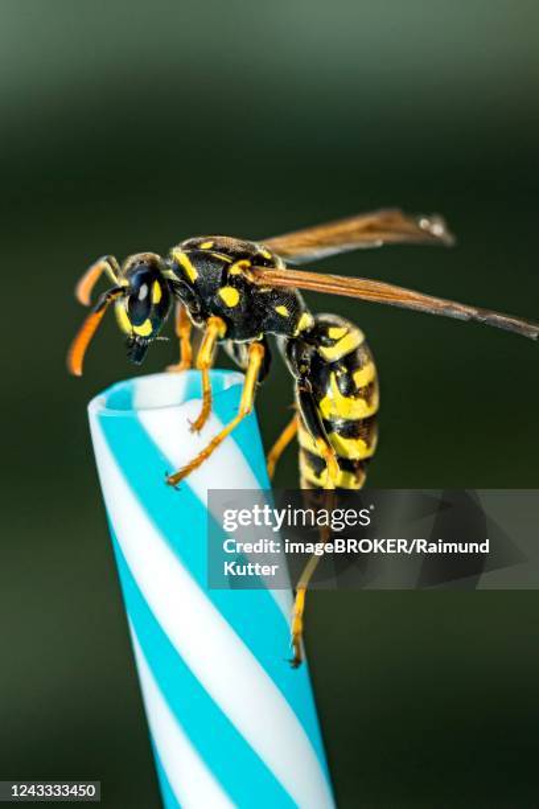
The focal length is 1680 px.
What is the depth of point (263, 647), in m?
0.057
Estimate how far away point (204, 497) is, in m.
0.056
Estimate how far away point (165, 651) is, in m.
0.057
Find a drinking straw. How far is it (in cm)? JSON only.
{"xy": [192, 624], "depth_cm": 5.6}
